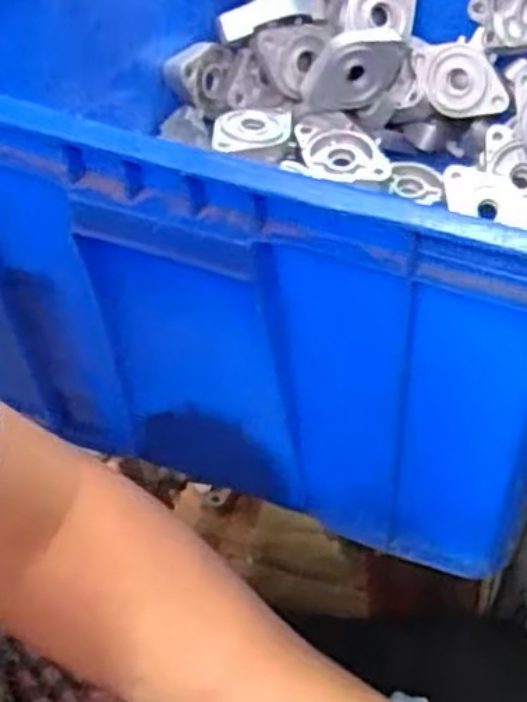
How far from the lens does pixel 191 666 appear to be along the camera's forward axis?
40.8cm

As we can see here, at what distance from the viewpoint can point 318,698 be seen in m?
0.42

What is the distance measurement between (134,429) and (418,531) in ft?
0.67

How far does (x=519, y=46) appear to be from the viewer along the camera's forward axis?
2.427 feet

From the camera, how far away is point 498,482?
475mm

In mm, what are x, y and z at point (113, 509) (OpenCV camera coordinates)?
(-65, 71, 403)

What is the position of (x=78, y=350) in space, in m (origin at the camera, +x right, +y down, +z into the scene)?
(-0.112, -0.001, 0.560)

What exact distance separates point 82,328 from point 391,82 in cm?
38.8

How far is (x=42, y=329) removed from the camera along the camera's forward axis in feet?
1.82

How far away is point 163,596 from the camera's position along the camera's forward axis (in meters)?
0.41

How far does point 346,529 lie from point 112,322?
201 millimetres

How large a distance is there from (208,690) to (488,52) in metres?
0.59

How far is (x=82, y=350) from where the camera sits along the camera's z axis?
0.56m

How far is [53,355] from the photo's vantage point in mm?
576

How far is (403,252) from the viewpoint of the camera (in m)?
0.38

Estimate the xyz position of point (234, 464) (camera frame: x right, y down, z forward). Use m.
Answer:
(-0.016, 0.076, 0.588)
